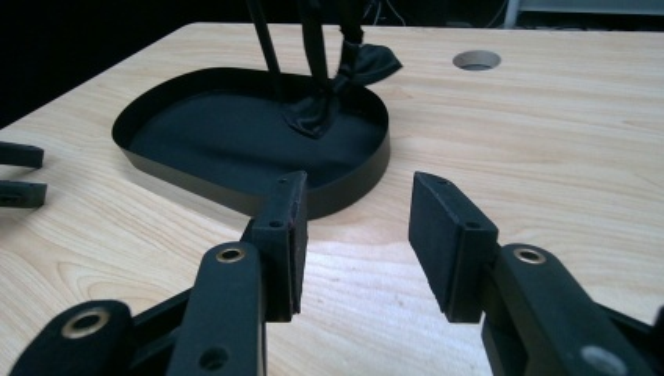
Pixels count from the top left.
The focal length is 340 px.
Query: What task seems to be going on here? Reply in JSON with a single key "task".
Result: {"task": "handling a dark, cloth-like item at a container on a table with robot grippers"}
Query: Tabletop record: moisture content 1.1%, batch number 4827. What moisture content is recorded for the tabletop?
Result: 1.1%
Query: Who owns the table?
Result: Can't tell from the photo.
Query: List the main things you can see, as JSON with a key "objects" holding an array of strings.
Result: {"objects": ["black oval tray", "dark cloth-like item", "black gripper jaws", "light wood-grain table", "round hole in the tabletop"]}
Query: The surface at (483, 359) nearer to the lens than the surface at (381, 137)? Answer yes or no.
Result: yes
Query: am i right that the surface at (288, 75) is further from camera than the black oval tray at (368, 168)
Answer yes or no.
Result: yes
Query: checking depth order, the surface at (221, 361) or the surface at (382, 191) nearer the camera?
Result: surface at (221, 361)
